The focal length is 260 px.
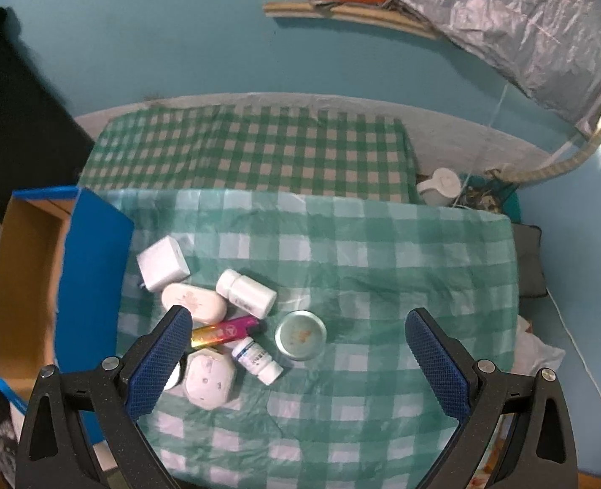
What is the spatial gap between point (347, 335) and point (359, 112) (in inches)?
28.23

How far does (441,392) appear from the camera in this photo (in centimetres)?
7.4

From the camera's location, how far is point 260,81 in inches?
26.41

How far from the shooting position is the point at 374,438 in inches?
8.94

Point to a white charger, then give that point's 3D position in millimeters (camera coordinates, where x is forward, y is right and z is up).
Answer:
(163, 263), at (261, -151, -22)

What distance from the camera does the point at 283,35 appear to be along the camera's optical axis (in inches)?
19.90

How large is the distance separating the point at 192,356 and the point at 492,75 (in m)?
0.910

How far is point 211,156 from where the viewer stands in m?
0.701

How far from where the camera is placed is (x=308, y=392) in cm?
24.7

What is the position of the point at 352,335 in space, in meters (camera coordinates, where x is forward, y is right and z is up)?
(0.264, 0.055, -0.097)

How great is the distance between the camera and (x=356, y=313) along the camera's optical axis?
10.62 inches

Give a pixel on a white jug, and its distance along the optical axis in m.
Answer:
(440, 187), 0.803 m

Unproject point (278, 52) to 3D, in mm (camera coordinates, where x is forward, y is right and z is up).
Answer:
(562, -57, 516)

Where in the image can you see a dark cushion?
(528,259)

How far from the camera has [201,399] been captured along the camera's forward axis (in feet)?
0.741

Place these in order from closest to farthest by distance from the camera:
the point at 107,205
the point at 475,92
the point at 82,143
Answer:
the point at 107,205 → the point at 475,92 → the point at 82,143

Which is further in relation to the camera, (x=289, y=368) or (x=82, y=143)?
(x=82, y=143)

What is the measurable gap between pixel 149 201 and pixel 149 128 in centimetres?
68.1

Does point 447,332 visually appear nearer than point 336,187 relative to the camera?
Yes

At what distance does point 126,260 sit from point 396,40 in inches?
28.67
